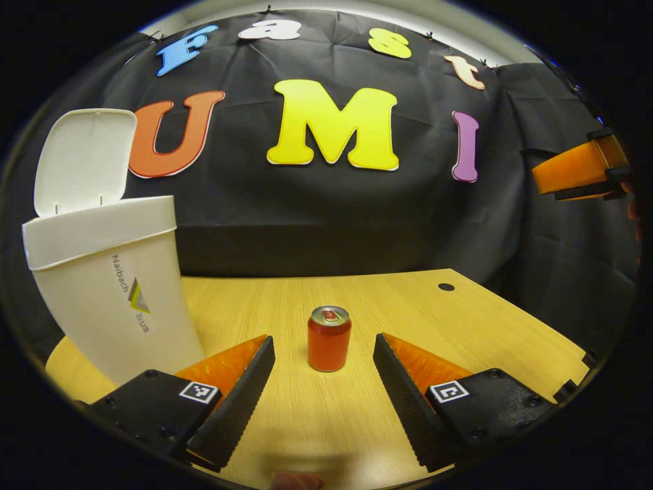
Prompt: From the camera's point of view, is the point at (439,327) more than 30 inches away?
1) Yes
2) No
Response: 2

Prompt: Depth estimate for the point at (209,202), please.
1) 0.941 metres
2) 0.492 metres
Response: 2

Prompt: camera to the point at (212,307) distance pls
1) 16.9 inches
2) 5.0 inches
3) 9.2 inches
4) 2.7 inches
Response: 1

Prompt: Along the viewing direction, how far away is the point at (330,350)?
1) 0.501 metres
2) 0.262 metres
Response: 2

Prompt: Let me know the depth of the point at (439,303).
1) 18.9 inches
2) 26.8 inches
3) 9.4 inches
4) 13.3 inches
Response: 1

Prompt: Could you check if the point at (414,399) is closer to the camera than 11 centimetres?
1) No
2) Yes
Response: 2

